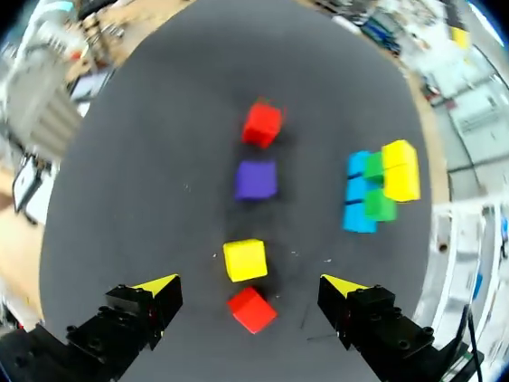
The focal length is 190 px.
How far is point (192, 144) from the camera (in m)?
0.175
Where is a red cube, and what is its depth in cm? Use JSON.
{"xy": [252, 311], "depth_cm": 14.6}
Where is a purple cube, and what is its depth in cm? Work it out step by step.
Location: (256, 181)
Opposite edges: (236, 179), (276, 180)
Apparent span = sqrt((276 - 236)^2 + (180 - 179)^2) = 40 px
True span ≈ 3.4 cm
Distance = focal length * true span / apparent span = 190 * 3.4 / 40 = 16.1 cm
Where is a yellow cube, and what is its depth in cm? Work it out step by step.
Location: (246, 264)
Opposite edges: (242, 240), (249, 279)
Apparent span = sqrt((249 - 242)^2 + (279 - 240)^2) = 40 px
True span ≈ 3.2 cm
Distance = focal length * true span / apparent span = 190 * 3.2 / 40 = 15.2 cm
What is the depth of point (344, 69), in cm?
25.6
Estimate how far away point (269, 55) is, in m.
0.214
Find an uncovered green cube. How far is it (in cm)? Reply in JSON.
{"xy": [381, 207], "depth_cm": 17.2}
